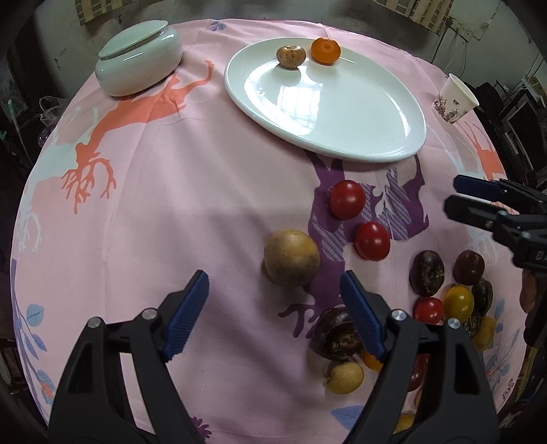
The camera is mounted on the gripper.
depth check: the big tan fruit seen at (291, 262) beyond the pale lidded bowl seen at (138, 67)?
no

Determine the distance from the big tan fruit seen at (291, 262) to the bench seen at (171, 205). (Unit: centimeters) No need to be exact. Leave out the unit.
11

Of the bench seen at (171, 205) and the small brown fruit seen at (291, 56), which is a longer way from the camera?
small brown fruit

